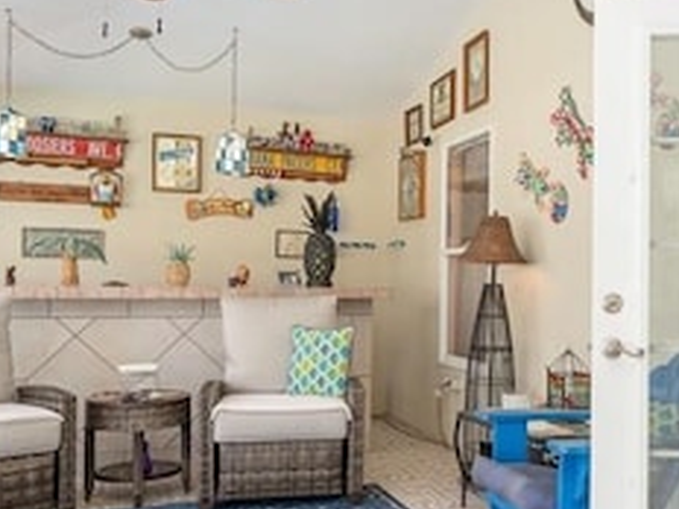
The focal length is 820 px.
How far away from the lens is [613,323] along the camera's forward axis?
8.43 feet

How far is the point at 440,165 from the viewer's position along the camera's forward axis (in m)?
6.30

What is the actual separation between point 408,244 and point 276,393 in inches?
102

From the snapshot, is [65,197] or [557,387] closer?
[557,387]

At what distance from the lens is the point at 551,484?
2.89 metres

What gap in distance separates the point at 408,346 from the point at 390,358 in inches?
15.4

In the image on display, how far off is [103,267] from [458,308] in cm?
297

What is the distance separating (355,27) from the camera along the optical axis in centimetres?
612

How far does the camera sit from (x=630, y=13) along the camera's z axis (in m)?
2.60

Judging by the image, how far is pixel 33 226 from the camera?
7.20 meters

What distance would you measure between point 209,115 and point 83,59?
1.06 meters

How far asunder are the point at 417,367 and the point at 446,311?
2.47 ft

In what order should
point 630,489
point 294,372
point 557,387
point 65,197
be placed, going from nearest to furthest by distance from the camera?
point 630,489
point 557,387
point 294,372
point 65,197

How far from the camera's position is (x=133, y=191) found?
24.0 ft

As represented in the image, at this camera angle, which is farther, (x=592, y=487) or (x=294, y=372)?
(x=294, y=372)

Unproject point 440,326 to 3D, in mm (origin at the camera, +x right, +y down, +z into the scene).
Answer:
(790, 541, 6120)

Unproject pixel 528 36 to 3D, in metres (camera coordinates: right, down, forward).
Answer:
(1.15, -1.30, 4.81)

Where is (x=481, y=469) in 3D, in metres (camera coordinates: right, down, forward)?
(0.59, 0.88, 3.28)

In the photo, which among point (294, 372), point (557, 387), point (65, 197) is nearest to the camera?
point (557, 387)

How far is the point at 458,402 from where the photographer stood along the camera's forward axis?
18.6 feet

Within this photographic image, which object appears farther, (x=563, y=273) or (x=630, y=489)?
(x=563, y=273)

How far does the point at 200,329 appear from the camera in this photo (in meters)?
5.50

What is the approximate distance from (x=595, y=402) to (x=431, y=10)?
388 cm
